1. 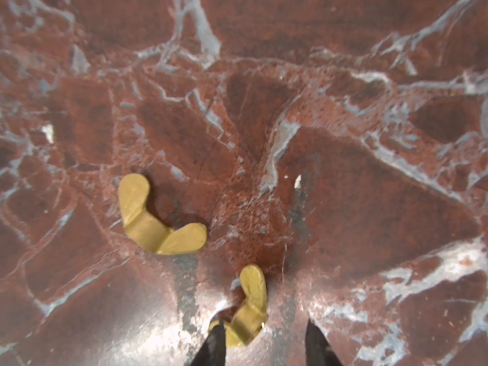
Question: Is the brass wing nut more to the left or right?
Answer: left

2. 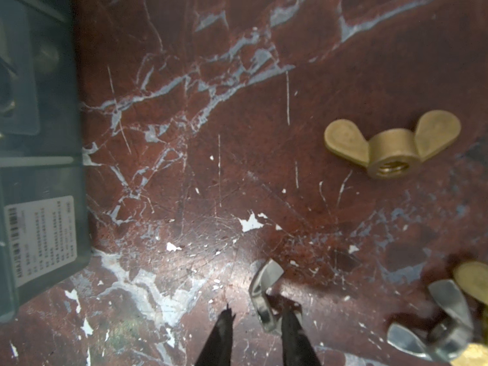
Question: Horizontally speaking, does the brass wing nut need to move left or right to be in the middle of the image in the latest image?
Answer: left

